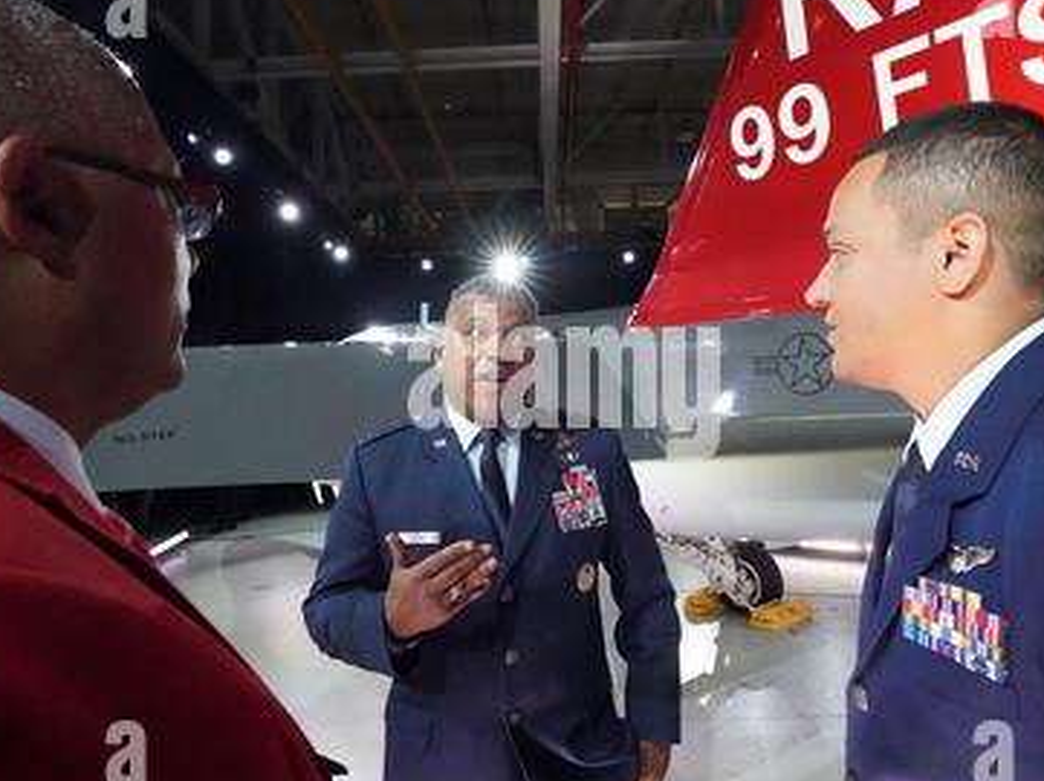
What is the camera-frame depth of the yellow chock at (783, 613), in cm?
413.7
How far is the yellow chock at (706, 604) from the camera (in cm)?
452.0
